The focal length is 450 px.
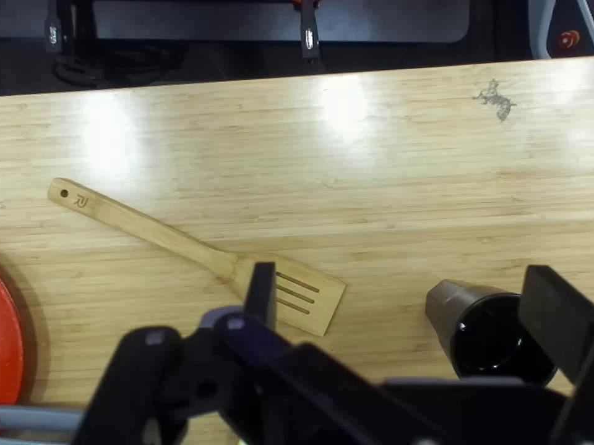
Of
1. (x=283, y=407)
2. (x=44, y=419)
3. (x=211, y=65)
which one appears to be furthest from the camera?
(x=211, y=65)

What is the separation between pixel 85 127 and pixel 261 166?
0.608ft

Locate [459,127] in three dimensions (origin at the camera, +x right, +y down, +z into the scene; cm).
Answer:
(16.9, -9.9, 46.5)

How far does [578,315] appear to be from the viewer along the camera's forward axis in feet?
0.41

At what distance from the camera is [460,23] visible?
63.8 centimetres

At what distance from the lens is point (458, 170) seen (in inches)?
18.40

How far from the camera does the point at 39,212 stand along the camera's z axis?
18.65 inches

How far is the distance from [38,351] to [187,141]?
26.8 centimetres

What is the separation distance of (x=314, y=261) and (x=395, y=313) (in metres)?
0.10

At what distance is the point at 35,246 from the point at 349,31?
1.555ft

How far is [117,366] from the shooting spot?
0.10 meters

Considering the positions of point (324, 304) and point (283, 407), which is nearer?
point (283, 407)

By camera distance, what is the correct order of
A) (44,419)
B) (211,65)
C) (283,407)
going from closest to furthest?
(283,407)
(44,419)
(211,65)

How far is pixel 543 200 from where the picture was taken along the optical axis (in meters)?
0.47

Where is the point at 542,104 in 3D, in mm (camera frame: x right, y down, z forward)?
(255, -122, 461)

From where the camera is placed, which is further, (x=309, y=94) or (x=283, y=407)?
(x=309, y=94)

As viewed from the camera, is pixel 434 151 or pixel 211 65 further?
pixel 211 65

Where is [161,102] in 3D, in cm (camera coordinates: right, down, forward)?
(-14.0, -12.4, 47.7)

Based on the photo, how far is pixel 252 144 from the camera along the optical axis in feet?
1.56

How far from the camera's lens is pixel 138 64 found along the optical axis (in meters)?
0.80

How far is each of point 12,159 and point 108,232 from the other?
0.413ft

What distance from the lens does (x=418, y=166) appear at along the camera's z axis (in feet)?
1.54

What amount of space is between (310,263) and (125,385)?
1.269ft
